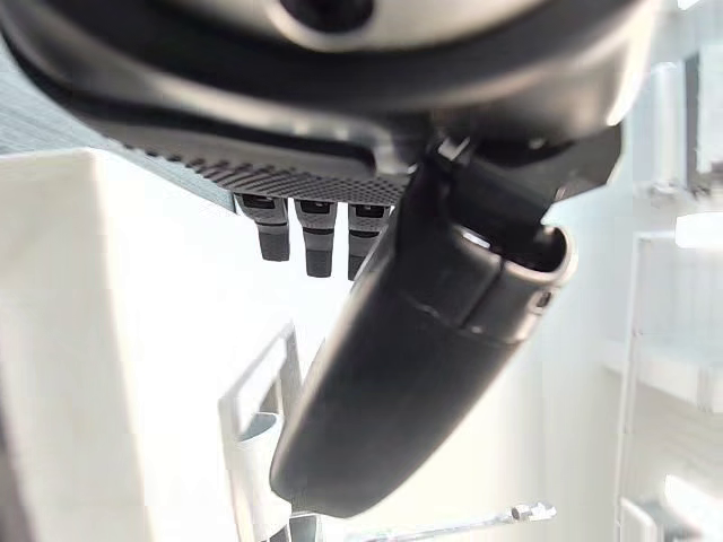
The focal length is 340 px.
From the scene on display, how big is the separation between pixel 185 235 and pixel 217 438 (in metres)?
0.127

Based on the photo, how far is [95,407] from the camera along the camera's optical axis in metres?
0.124

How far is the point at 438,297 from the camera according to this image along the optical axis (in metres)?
0.057

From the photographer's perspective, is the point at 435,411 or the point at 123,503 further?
the point at 123,503

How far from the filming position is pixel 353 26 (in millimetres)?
41

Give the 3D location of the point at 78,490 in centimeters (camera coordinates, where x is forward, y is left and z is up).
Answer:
(12.2, 10.7, -7.4)

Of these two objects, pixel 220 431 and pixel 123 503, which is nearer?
pixel 123 503

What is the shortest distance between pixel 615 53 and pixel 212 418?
0.241 metres

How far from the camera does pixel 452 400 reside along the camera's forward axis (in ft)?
0.222

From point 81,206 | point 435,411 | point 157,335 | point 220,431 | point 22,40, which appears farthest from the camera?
point 220,431

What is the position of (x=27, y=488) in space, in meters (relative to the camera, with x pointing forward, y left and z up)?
(0.118, 0.123, -0.072)

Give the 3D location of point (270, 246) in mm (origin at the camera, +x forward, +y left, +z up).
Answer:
(154, 47, 17)

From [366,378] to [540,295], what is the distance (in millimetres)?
35

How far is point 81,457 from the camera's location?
0.122 meters

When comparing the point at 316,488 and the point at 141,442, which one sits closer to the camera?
the point at 316,488

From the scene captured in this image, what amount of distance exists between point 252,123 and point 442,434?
0.225 ft

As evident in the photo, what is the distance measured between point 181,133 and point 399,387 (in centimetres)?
5.8

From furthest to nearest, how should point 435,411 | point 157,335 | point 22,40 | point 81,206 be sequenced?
1. point 157,335
2. point 81,206
3. point 435,411
4. point 22,40

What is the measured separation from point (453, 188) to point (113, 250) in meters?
0.131

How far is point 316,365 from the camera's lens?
0.250ft

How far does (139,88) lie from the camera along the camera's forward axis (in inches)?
1.85

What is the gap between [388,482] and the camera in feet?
0.269

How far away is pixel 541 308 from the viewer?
61mm
